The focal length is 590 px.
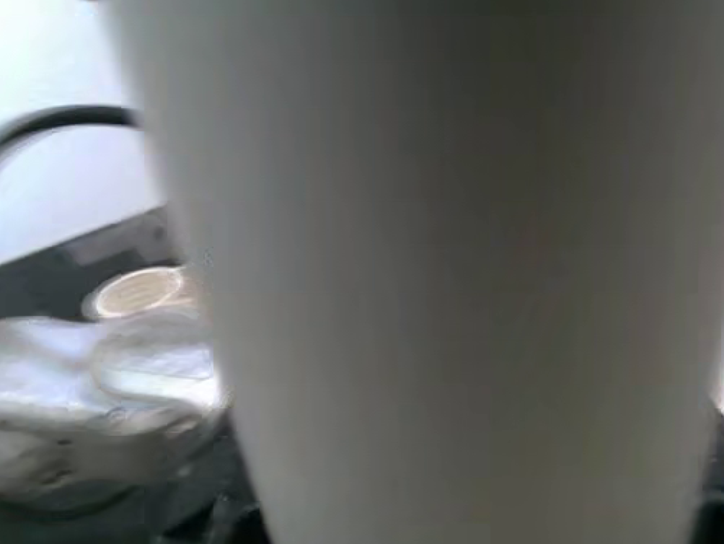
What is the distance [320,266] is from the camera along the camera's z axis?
46mm

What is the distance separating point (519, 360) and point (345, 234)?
0.017m

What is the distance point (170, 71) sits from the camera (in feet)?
0.146

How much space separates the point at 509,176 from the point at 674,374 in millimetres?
26

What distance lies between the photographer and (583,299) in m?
0.044

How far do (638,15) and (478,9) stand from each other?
0.033ft

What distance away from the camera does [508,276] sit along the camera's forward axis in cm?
4.3

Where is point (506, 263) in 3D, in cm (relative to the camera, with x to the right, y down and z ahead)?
(1.1, -0.1, 4.3)

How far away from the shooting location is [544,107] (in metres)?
0.038

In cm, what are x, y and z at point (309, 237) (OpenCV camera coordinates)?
(-0.4, -0.3, 4.5)

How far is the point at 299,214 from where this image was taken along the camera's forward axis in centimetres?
4.5

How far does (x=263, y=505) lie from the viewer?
0.205ft

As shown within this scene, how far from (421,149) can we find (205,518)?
0.151 ft

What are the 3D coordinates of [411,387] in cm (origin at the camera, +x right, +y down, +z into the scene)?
(0.4, 1.0, 4.9)

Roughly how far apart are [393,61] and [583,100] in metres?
0.013

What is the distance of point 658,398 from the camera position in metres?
0.051

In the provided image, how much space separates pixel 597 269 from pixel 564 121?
0.012 metres

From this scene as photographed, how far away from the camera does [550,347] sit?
0.046 m
